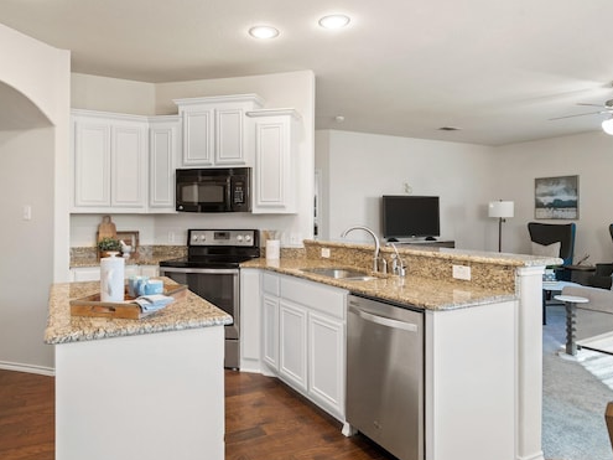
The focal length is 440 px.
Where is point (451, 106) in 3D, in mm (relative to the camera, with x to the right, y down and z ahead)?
(1757, -1518, 5474)

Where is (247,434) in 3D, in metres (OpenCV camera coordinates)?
(-0.35, 1.18, 2.52)

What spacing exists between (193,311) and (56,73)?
2.72 meters

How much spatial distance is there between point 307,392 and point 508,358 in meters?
1.24

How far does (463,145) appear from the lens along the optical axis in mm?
8355

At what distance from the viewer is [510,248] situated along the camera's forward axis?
860cm

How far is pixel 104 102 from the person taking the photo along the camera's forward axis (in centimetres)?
403

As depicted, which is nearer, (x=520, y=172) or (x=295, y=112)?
(x=295, y=112)

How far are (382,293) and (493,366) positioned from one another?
63 centimetres

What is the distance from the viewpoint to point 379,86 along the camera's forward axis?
4.59 meters

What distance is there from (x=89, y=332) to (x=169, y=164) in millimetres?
2748

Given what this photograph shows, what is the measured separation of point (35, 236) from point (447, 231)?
6.79 meters

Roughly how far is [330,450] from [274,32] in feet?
8.96

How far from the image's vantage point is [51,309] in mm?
1720

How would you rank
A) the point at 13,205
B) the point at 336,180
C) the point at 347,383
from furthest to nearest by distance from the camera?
the point at 336,180 > the point at 13,205 > the point at 347,383

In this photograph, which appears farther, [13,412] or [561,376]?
[561,376]

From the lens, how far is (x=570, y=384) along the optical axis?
339cm

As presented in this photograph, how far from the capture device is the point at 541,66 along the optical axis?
159 inches

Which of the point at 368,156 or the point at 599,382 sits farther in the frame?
the point at 368,156

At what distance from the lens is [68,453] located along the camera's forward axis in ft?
4.63

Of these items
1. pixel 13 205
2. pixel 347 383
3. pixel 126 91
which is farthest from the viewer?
pixel 126 91

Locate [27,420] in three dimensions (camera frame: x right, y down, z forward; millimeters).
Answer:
(-1703, 1164, 2573)

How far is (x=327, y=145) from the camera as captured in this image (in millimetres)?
6981
